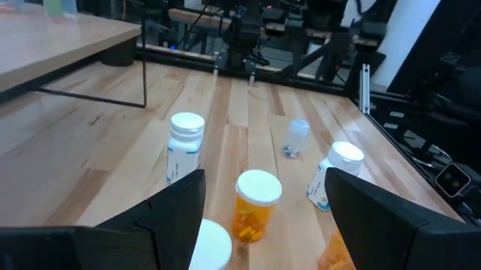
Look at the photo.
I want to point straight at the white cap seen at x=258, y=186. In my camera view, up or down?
down
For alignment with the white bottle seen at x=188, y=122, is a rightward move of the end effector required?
no
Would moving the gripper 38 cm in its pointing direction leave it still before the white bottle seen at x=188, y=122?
no
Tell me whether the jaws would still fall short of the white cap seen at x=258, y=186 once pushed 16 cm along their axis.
no
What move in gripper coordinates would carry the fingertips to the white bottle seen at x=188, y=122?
left by 7.3 cm / down by 2.4 cm / forward by 17.1 cm
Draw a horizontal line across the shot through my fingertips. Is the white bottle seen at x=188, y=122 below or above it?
above
